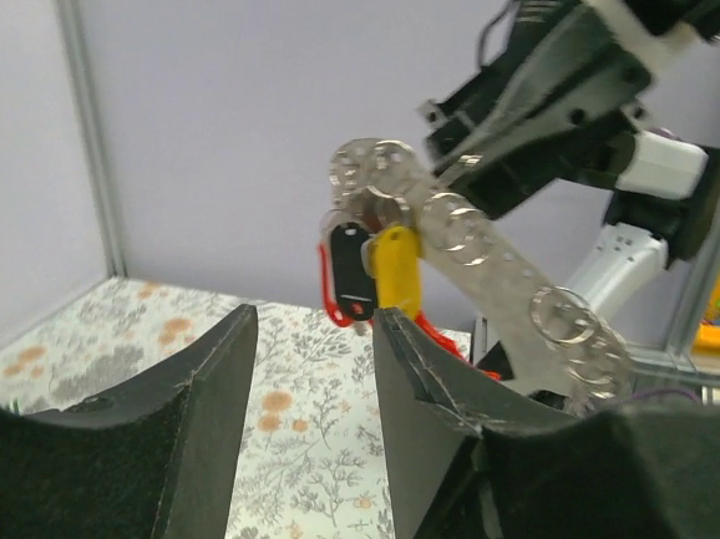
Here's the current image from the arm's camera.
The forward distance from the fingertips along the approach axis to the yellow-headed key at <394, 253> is 4 cm.
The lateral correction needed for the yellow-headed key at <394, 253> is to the right.
